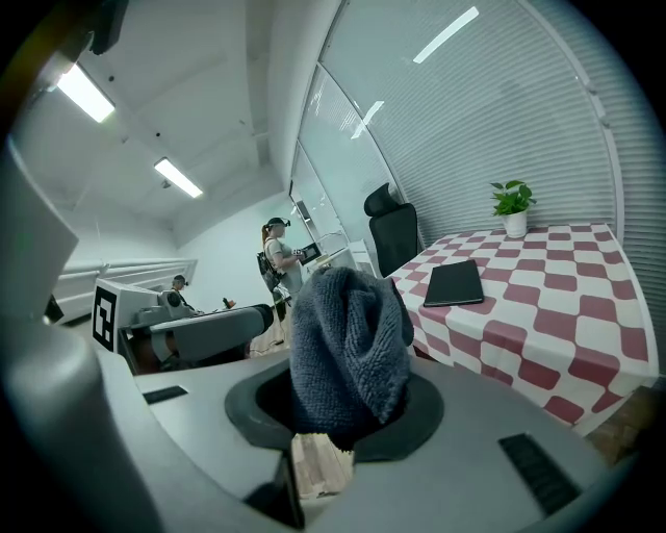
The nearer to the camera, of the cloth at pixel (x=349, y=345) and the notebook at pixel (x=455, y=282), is the cloth.
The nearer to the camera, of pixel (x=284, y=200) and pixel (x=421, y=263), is pixel (x=421, y=263).
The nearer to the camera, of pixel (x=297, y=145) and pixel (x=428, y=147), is pixel (x=428, y=147).
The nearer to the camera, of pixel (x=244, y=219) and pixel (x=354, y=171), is pixel (x=354, y=171).
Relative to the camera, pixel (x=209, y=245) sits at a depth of 3.18 meters.
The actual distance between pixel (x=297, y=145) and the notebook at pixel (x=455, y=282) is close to 2.47 meters.
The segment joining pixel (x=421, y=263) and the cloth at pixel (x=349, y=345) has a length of 0.68 meters.
